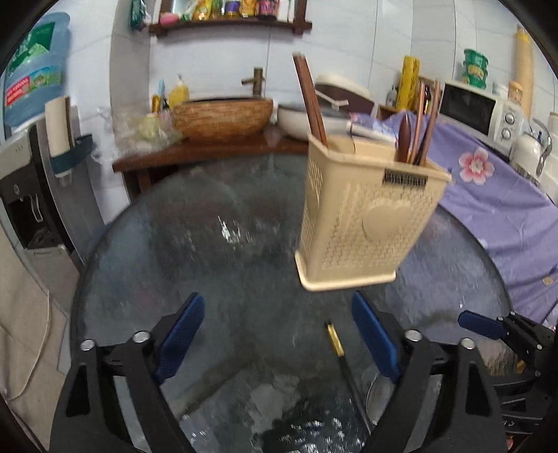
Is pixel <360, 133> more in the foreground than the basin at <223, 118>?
no

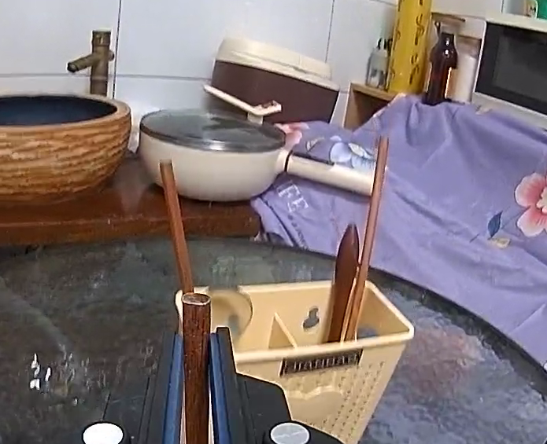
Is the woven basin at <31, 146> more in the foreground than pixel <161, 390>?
no

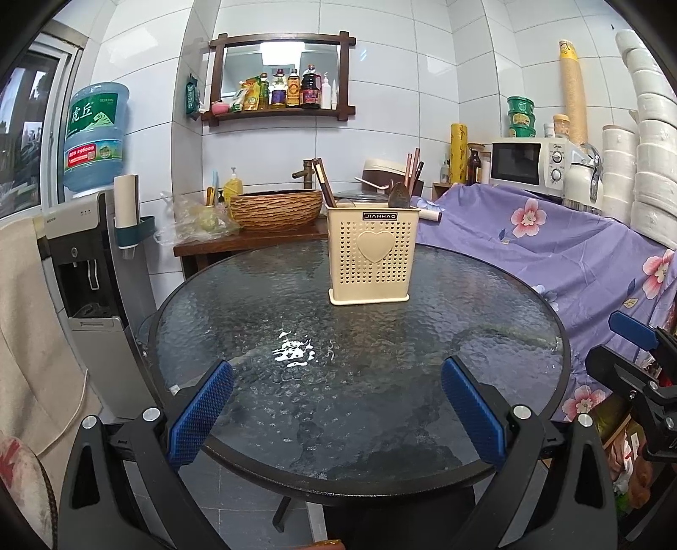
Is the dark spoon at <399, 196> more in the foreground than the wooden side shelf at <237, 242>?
yes

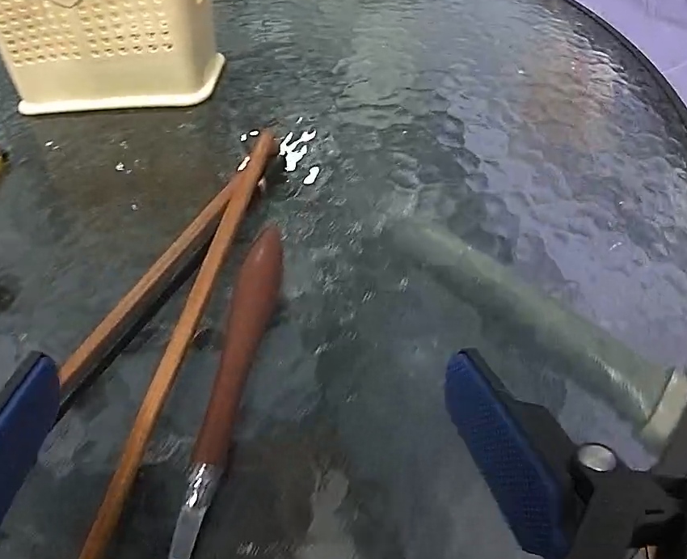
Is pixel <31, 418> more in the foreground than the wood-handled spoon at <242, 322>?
yes

